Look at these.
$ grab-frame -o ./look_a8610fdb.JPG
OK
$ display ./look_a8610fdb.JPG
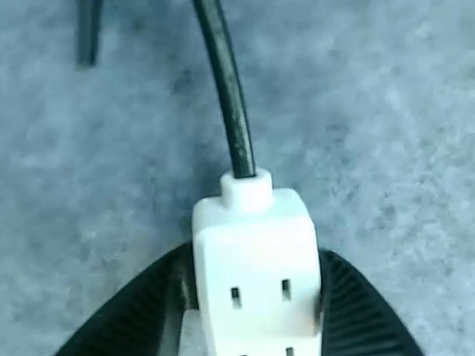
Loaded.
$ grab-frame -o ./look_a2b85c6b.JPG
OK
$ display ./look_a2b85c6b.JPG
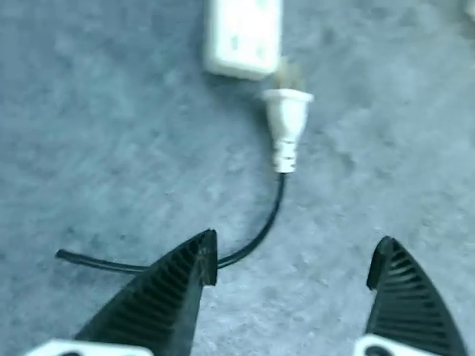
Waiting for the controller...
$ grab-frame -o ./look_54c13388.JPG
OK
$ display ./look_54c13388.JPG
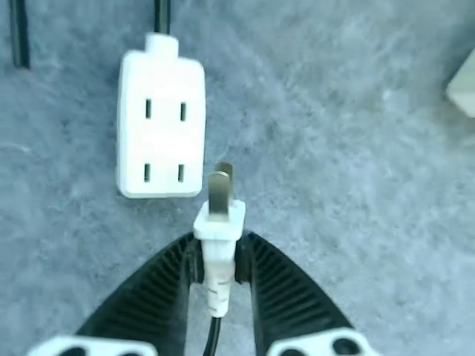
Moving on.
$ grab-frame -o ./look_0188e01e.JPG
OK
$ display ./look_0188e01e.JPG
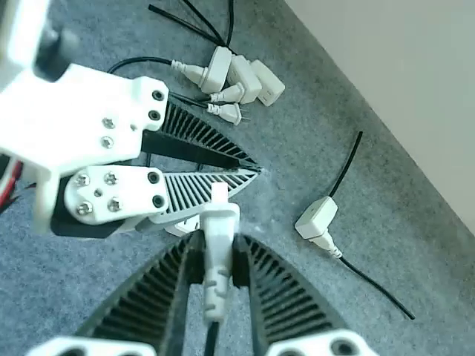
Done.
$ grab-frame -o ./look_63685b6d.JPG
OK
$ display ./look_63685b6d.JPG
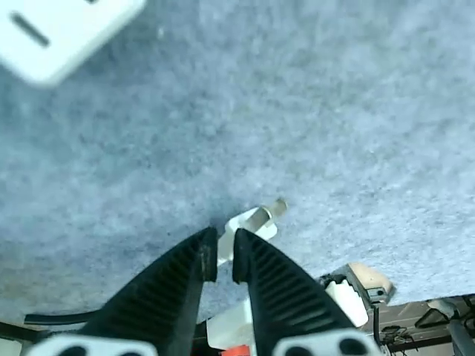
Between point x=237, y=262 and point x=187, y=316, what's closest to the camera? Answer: point x=187, y=316
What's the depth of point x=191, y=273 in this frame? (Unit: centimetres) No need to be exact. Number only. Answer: 10
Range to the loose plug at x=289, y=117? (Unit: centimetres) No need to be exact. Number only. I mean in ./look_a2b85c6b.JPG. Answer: 16
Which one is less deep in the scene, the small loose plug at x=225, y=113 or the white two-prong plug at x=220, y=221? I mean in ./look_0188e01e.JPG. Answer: white two-prong plug
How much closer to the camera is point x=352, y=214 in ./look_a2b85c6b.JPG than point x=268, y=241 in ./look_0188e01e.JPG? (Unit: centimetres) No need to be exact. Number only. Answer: 16
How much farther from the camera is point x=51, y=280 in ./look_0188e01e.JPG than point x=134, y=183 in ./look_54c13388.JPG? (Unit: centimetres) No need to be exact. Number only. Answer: 14
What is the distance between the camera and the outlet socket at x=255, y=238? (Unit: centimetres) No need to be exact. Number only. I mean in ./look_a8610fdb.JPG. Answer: 10
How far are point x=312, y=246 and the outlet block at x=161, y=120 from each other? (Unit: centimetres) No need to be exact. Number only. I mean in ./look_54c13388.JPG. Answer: 9
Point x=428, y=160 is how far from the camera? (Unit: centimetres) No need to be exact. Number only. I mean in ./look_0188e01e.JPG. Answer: 49
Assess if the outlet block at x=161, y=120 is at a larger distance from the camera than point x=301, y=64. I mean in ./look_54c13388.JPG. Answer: no
